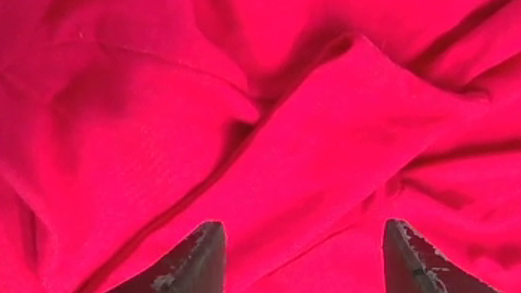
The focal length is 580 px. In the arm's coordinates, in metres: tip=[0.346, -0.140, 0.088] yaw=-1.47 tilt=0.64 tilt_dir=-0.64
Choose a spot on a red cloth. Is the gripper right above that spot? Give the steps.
Red cloth: pixel (110, 39)
Going straight down, the gripper lands at: (220, 148)
Offset right in the image ~ -0.032 m
Offset up in the image ~ 0.042 m
Image right, in the arm's axes = (cos(yaw), sin(yaw)) = (cos(-1.47), sin(-1.47)) = (0.101, -0.995)
Image up, in the arm's axes = (-sin(yaw), cos(yaw)) = (0.995, 0.101)
Move = offset right * image right + offset up * image up = -0.032 * (0.101, -0.995) + 0.042 * (0.995, 0.101) = (0.039, 0.036) m
New position = tip + move = (0.346, -0.140) + (0.039, 0.036) = (0.385, -0.104) m
Length of the move = sqrt(0.039**2 + 0.036**2) = 0.053 m
Lined up (within 0.02 m)? 0.053 >= 0.02, so no
